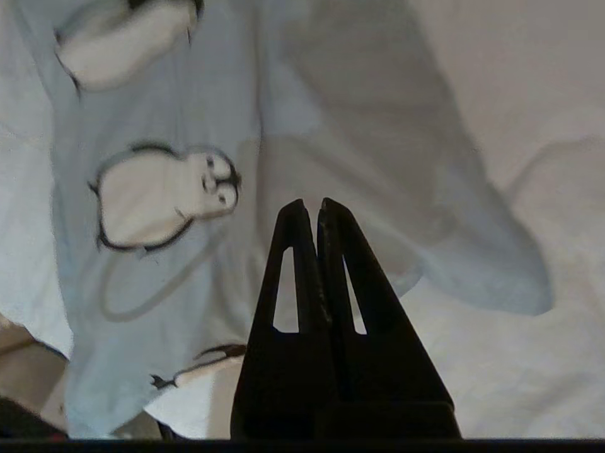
Which is more close to camera, the point at x=454, y=350 or the point at x=149, y=273?

the point at x=149, y=273

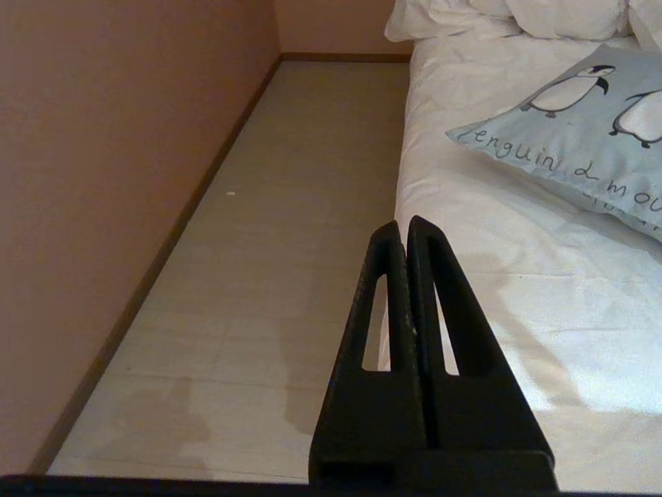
Which is more close to camera, the wall near x=61, y=172 or the point at x=202, y=171?

the wall near x=61, y=172

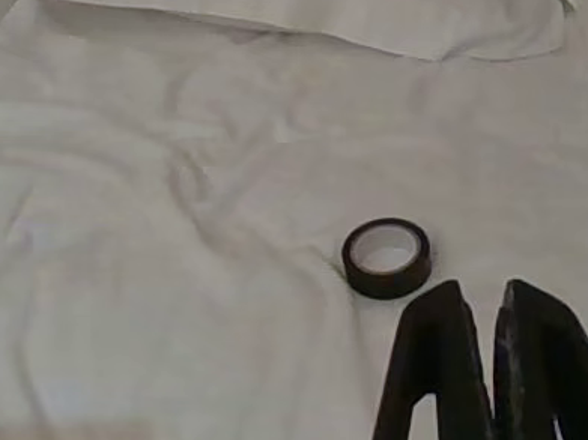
Which is more close to camera, the point at x=30, y=328 or the point at x=122, y=77?

the point at x=30, y=328

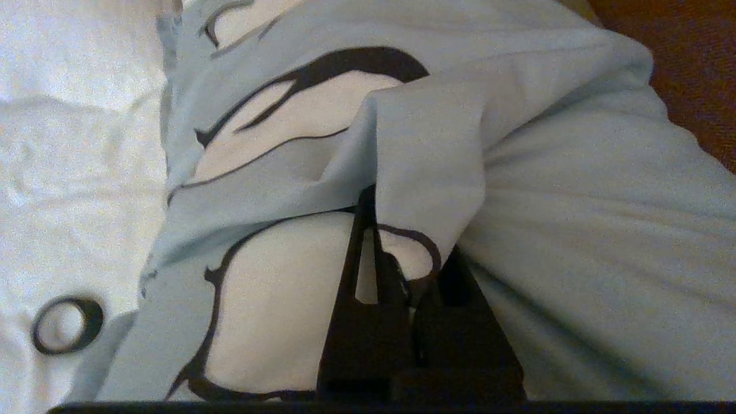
Which is more close to camera, the point at x=114, y=255 or the point at x=698, y=85?

the point at x=698, y=85

